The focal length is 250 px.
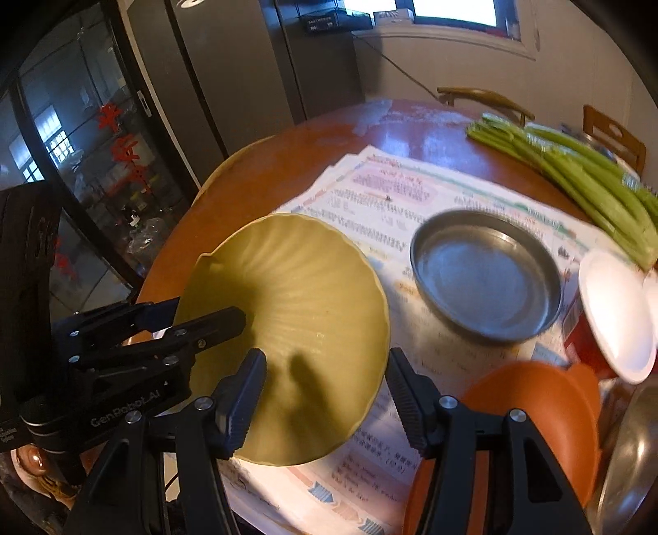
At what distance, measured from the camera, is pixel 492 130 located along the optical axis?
1.004 feet

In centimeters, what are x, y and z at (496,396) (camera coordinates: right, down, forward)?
(9.6, 6.1, 10.9)

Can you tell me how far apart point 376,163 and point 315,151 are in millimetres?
118

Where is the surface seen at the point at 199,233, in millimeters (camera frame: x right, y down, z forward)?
(-164, -69, 292)

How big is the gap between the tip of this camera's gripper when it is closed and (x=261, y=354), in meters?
0.036

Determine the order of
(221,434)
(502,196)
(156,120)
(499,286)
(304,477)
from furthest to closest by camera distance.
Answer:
(156,120)
(502,196)
(499,286)
(304,477)
(221,434)

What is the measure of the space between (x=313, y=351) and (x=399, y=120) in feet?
1.660

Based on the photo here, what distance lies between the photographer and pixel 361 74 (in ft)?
3.239

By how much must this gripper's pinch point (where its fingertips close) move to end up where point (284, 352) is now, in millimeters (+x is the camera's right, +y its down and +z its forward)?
(-26, 3, 20)

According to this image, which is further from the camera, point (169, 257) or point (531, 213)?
point (169, 257)

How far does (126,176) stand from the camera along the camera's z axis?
1.021 meters

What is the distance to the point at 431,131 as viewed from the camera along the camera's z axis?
37.5 centimetres

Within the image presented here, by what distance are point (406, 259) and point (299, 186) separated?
0.597 ft

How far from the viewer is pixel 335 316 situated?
0.142 meters

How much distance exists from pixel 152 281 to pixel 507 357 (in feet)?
1.203

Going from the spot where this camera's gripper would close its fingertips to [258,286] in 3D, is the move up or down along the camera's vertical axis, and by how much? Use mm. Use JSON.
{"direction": "up", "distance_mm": 37}

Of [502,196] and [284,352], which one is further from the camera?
[502,196]

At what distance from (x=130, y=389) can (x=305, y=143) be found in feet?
1.489

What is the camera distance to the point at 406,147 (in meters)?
0.339

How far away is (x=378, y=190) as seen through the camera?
10.75 inches

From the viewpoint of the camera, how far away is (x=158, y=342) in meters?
0.095

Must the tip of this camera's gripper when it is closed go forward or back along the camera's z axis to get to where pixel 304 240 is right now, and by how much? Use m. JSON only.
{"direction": "forward", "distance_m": 0.024}

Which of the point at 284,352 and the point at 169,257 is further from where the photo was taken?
the point at 169,257

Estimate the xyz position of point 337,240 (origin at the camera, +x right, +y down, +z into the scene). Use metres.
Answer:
(0.006, -0.026, 0.141)

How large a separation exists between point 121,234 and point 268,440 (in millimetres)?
1570

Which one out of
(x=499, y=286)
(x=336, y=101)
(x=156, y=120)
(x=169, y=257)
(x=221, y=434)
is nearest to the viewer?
(x=221, y=434)

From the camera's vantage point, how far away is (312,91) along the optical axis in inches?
30.36
